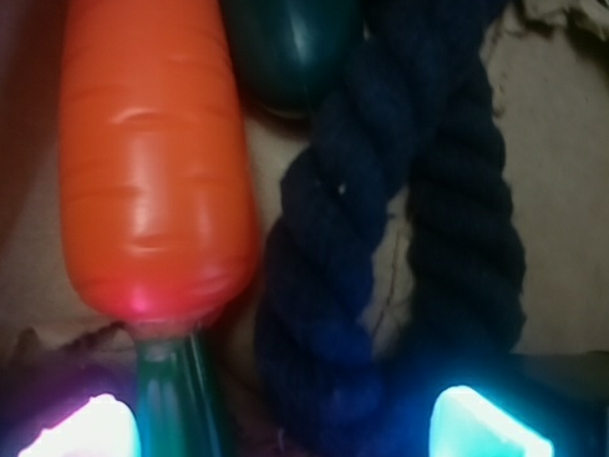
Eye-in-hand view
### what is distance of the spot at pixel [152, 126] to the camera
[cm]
around 6 cm

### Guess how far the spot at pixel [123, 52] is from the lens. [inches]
around 3 in

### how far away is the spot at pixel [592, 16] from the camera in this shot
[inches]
around 4 in

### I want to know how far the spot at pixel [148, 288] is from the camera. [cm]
around 6 cm

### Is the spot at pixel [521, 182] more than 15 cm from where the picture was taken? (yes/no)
no

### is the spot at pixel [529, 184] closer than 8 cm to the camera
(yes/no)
no

